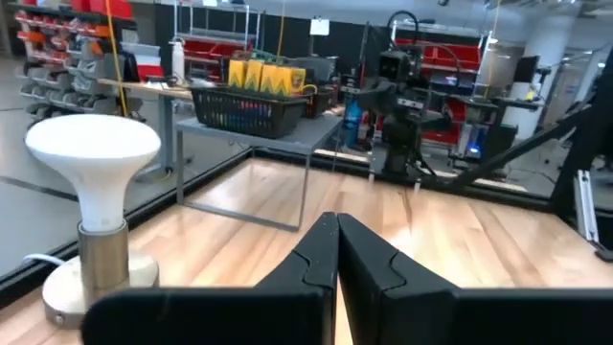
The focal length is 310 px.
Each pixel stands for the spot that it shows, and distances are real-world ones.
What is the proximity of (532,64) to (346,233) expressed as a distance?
424.9cm

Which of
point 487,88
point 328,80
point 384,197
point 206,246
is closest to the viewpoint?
point 206,246

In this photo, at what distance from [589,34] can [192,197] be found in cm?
504.1

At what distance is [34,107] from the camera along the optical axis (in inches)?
105.04

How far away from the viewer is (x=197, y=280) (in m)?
0.354

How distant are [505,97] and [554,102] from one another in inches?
31.62

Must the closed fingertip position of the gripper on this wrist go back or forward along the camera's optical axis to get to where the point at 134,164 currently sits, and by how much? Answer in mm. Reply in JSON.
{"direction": "forward", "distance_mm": 144}

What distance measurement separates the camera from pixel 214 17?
15.095ft

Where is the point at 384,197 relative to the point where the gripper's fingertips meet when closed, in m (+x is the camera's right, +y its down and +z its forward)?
(0.148, 0.028, 0.540)

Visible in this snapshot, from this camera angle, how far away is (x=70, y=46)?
2382mm

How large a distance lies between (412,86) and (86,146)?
1.849 feet

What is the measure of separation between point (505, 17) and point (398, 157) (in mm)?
4253

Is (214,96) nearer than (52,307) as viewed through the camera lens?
No

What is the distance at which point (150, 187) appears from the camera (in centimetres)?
242.2

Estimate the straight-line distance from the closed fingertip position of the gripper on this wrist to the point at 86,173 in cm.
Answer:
22.2

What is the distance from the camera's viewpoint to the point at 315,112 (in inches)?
25.21

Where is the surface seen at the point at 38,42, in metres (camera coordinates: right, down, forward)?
(-2.292, -1.125, 2.608)

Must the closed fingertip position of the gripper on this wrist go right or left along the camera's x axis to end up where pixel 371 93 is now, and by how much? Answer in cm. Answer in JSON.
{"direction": "right", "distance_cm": 10.0}

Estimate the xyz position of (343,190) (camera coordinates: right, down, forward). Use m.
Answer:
(0.073, 0.032, 0.663)

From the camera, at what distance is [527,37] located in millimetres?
3780

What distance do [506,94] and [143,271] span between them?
4294 mm

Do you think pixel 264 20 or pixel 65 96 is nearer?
pixel 65 96

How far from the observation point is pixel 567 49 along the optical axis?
3.722 meters

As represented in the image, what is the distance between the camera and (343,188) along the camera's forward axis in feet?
2.213

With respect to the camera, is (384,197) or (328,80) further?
(328,80)

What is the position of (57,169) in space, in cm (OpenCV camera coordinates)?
(-19.2, -0.5, 23.5)

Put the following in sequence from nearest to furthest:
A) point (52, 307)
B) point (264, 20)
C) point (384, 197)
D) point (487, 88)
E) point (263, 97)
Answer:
1. point (52, 307)
2. point (263, 97)
3. point (384, 197)
4. point (487, 88)
5. point (264, 20)
